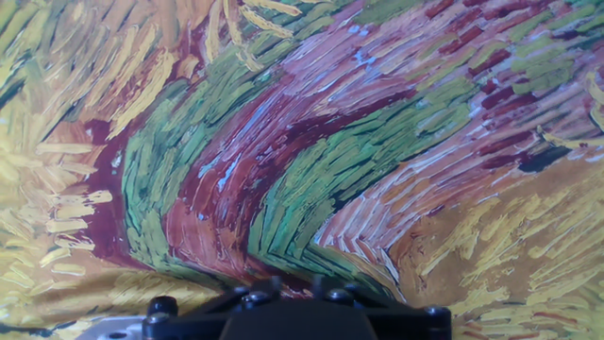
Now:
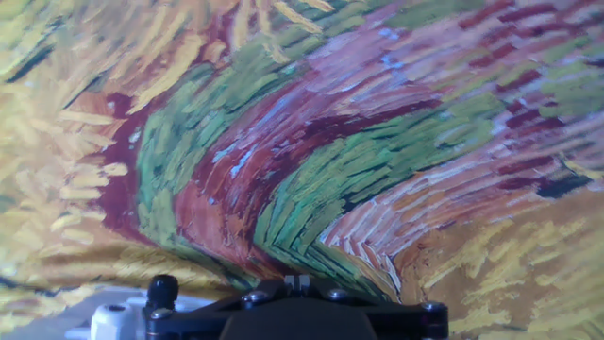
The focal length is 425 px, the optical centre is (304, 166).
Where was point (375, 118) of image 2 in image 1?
[354, 114]
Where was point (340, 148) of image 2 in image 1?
[323, 148]
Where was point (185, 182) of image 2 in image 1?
[172, 201]
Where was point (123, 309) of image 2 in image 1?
[124, 336]
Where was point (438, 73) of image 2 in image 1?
[410, 63]
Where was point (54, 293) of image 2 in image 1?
[50, 331]
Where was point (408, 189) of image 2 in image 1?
[394, 180]
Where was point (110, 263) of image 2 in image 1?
[105, 292]
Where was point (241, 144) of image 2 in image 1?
[224, 155]
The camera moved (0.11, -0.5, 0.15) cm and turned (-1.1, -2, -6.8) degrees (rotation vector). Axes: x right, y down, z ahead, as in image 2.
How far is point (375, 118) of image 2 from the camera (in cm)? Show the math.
Same point in image 1: (354, 114)
Lens distortion: small
Corrected for the turn = (354, 114) rotated by (1.1, 2, 6.8) degrees = (376, 113)
Shift in y = 113 - 118 = -5 px, too small to triangulate
Depth by eye: about 42.0 cm
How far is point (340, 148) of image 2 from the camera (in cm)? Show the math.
Same point in image 1: (323, 148)
Lens distortion: small
Corrected for the turn = (323, 148) rotated by (1.1, 2, 6.8) degrees = (340, 143)
Shift in y = 143 - 148 = -5 px, too small to triangulate
Depth by eye: about 42.2 cm
